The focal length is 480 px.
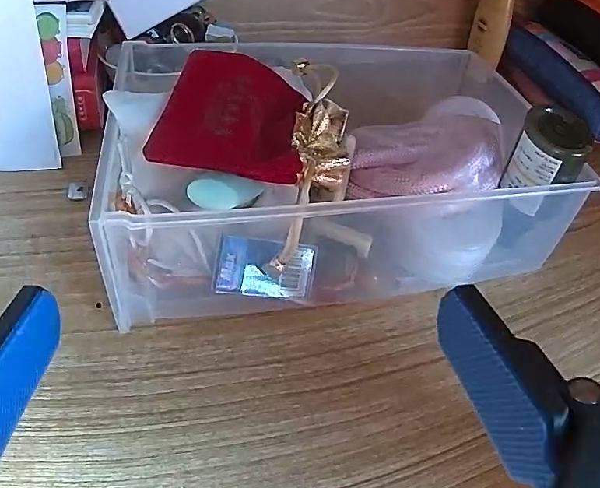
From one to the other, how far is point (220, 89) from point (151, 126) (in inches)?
1.42

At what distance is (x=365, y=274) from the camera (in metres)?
0.23

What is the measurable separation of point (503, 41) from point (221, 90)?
1.116ft

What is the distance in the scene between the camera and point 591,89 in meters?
0.35

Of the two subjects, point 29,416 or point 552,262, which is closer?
point 29,416

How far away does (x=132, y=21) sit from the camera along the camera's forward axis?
0.939ft

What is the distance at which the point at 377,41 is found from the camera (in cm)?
43.9

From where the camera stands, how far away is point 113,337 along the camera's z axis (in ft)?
0.71

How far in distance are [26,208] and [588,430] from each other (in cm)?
29.7

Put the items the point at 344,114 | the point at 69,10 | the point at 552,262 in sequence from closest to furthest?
the point at 344,114 < the point at 69,10 < the point at 552,262

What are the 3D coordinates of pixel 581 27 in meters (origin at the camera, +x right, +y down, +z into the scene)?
(0.287, -0.196, 0.379)

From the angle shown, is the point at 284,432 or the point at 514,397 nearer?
the point at 514,397

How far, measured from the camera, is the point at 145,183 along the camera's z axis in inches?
7.28

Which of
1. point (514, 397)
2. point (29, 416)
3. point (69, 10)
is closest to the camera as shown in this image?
point (514, 397)

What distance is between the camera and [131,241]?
0.579ft

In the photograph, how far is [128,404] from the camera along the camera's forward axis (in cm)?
19.5

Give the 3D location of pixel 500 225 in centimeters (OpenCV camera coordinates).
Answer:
(10.2, -0.6, 22.9)

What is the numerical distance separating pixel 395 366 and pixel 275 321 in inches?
2.52

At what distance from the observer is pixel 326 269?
0.727 ft

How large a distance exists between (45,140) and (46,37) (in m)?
0.07

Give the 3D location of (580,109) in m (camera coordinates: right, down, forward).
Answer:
(0.248, -0.104, 0.354)

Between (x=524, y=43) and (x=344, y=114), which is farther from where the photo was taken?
(x=524, y=43)

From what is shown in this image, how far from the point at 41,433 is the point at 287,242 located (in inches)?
5.41
